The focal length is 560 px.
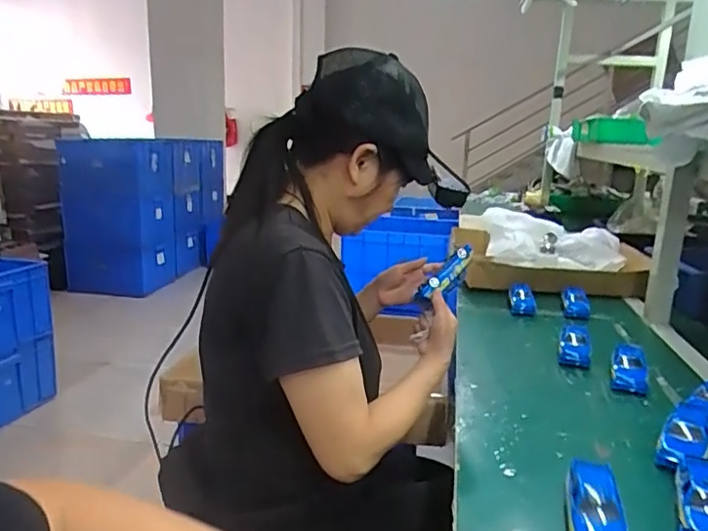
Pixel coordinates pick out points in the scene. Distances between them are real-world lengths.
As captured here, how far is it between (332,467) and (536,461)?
0.253 metres

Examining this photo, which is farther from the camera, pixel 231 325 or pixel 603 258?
pixel 603 258

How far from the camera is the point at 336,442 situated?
0.700 metres

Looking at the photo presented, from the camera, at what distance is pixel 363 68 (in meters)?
0.828

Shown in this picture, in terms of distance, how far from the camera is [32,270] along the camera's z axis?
2.431 metres

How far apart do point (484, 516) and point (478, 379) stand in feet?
1.116

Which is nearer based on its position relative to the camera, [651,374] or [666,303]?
[651,374]

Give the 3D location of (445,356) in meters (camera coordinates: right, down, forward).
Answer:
(0.138, 0.137, 0.845)

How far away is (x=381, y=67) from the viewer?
31.74 inches

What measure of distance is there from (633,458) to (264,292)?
19.65 inches

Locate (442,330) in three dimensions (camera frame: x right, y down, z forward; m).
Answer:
(0.135, 0.098, 0.851)

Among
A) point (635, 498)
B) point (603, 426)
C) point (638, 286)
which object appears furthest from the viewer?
point (638, 286)

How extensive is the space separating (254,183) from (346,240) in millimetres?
1913

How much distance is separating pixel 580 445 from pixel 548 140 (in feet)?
7.076

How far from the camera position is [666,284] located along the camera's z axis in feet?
3.928

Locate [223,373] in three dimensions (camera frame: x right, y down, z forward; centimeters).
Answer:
(-18.3, 15.0, 78.4)

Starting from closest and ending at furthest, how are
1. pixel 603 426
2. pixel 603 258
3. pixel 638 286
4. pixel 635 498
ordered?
pixel 635 498, pixel 603 426, pixel 638 286, pixel 603 258

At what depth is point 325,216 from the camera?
32.71 inches

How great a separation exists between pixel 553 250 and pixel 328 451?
0.992m

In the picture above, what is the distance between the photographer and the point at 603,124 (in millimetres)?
1930

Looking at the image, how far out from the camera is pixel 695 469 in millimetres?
616

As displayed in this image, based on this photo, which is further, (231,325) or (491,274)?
(491,274)

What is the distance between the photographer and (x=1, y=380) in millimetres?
2242
